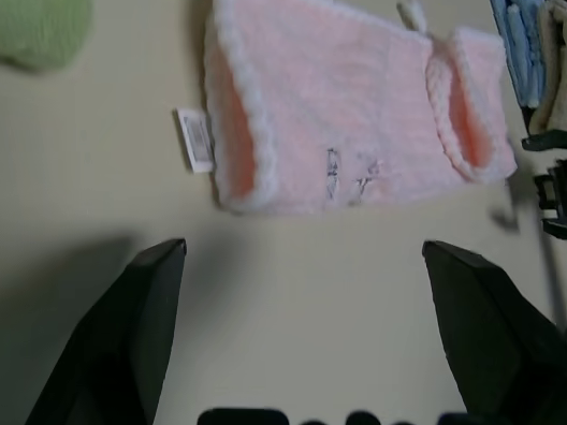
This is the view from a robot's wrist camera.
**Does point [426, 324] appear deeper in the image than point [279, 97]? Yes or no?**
yes

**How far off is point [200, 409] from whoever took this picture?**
The camera is 14.6 cm from point [200, 409].

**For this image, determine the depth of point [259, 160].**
Roughly 15.2 cm.

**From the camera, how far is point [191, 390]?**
Roughly 14.5 cm from the viewpoint.

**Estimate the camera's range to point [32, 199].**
Close to 11.9 cm.

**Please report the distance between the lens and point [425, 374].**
That's 26.0 cm.

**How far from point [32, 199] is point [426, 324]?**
Estimated: 23.5 cm.

